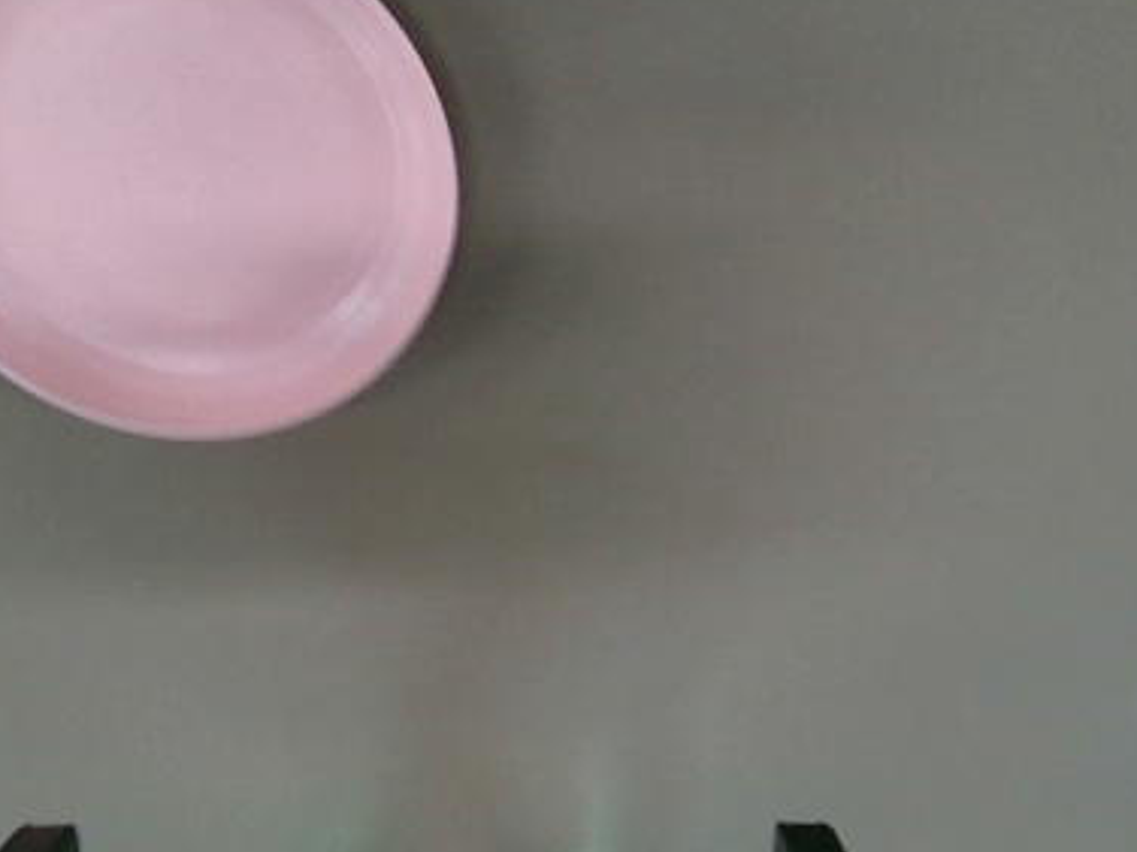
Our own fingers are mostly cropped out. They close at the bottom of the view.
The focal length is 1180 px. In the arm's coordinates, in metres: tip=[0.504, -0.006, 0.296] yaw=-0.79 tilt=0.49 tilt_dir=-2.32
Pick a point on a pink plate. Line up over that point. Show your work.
Pink plate: pixel (164, 164)
Going straight down, the gripper lands at: (448, 139)
Offset right in the picture ≈ -0.102 m
Offset up in the picture ≈ -0.012 m
Picture right, in the arm's axes = (cos(yaw), sin(yaw)) = (cos(-0.79), sin(-0.79)) = (0.704, -0.710)
Picture up, in the arm's axes = (-sin(yaw), cos(yaw)) = (0.710, 0.704)
Move = offset right · picture right + offset up · picture up = -0.102 · (0.704, -0.710) + (-0.012) · (0.710, 0.704) = (-0.080, 0.064) m
Goal = tip + move = (0.504, -0.006) + (-0.080, 0.064) = (0.424, 0.058) m
Distance to move = √((-0.080)² + 0.064²) = 0.102 m
Lined up before the move (within 0.02 m)? 0.102 ≥ 0.02, so no
